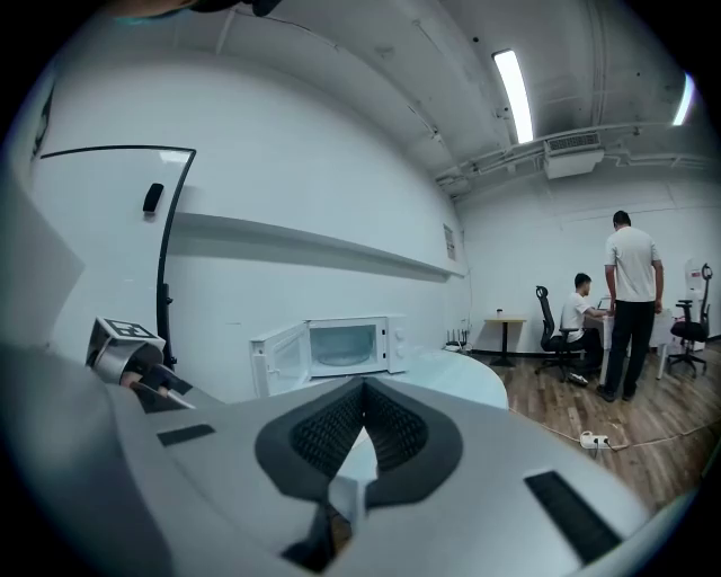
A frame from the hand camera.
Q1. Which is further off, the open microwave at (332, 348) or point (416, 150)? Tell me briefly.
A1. Point (416, 150), by depth.

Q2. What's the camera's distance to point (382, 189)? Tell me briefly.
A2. Somewhere near 1.45 meters.

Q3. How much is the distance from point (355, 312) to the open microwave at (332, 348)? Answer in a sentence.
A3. I get 0.48 meters.

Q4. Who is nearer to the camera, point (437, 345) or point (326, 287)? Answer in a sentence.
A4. It's point (326, 287).

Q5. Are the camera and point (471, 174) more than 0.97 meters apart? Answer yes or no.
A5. Yes.

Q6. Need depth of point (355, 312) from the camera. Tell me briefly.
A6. About 1.31 meters from the camera.

